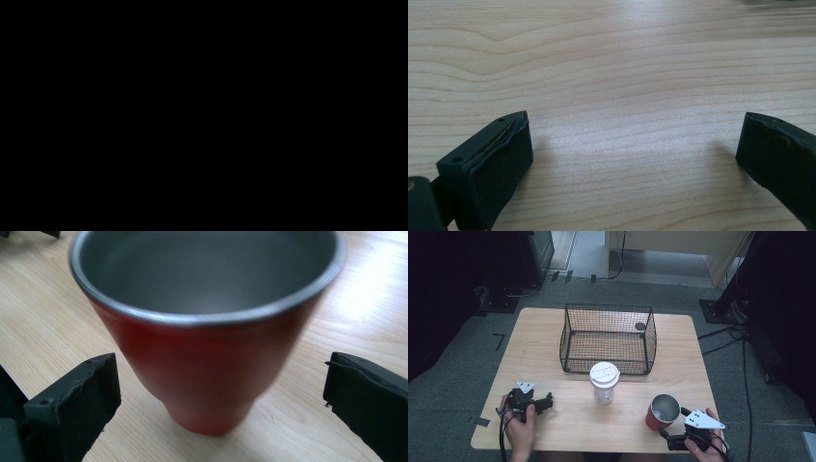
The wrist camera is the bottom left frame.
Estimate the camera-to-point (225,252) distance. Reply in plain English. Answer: Looks like 12.6 centimeters.
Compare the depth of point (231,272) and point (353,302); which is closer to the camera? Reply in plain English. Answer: Pretty sure it's point (231,272).
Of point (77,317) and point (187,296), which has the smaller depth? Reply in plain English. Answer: Point (187,296) is nearer the lens.
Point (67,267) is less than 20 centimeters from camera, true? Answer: nope
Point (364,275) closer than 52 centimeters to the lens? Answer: yep
